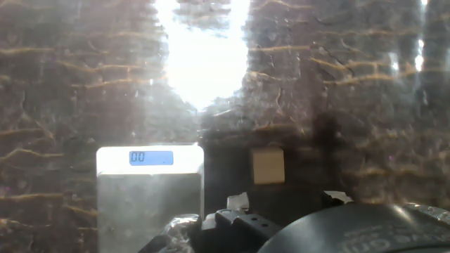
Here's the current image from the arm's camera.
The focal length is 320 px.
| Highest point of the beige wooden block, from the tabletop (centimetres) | 2.9 |
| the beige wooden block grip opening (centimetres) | 3.0 |
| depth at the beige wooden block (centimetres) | 30.9 |
